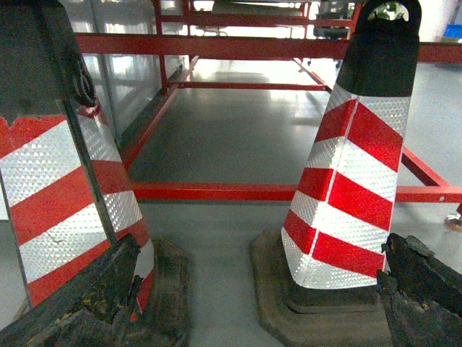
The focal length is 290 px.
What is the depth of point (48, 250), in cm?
45.4
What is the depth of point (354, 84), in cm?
47.2
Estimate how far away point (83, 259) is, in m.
0.47
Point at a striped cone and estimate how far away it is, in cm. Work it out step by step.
Position in the image: (336, 228)
Edges: (316, 137), (402, 150)
Span in pixels = sqrt((402 - 316)**2 + (150 - 137)**2) = 87 px
True span ~ 15.6 cm
Distance from the camera = focal length * true span / span in pixels = 290 * 15.6 / 87 = 52.0 cm
